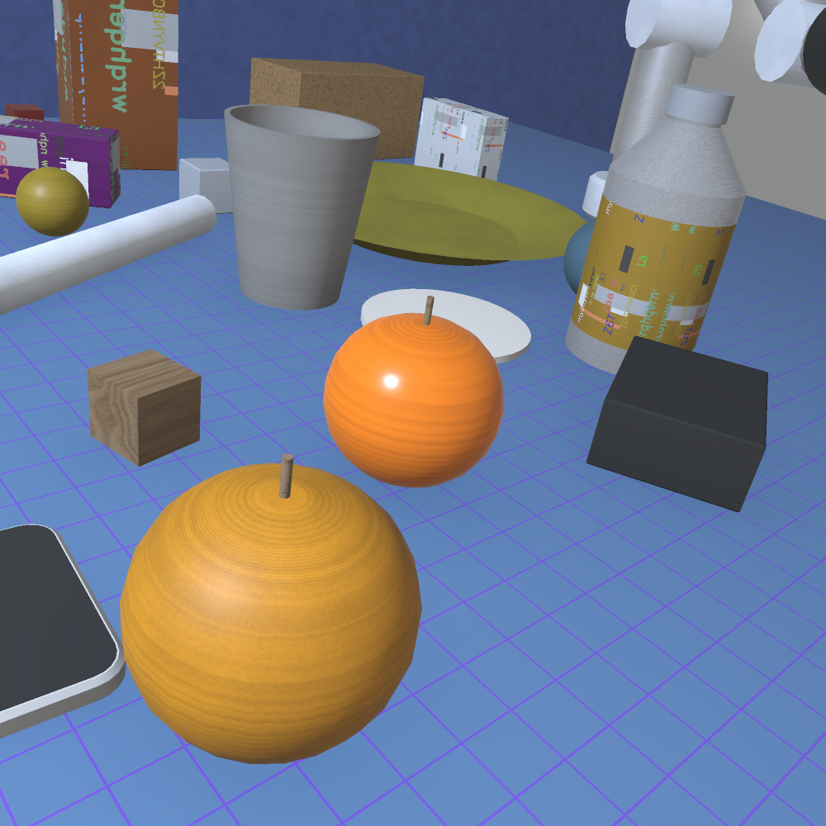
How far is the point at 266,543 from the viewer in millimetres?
171

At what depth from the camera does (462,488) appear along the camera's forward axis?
1.035ft

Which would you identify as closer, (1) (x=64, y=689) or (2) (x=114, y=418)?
(1) (x=64, y=689)

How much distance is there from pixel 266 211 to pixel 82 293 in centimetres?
10.6

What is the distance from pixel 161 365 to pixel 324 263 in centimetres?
15.0

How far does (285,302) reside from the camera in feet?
1.452

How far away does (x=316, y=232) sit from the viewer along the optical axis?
1.385ft

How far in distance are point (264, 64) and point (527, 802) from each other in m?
0.692

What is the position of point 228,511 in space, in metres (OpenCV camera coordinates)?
(-0.040, 0.021, 0.177)

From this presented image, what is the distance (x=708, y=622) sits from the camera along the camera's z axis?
26.7 cm

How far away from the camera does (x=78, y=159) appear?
535 mm

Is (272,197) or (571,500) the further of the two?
(272,197)

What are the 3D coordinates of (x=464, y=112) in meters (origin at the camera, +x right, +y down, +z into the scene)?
(0.045, -0.264, 0.721)

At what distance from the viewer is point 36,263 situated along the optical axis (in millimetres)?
392

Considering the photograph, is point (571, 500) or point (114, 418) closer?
point (114, 418)

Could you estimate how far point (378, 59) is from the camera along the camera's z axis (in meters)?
4.039

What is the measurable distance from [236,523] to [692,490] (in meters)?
0.218
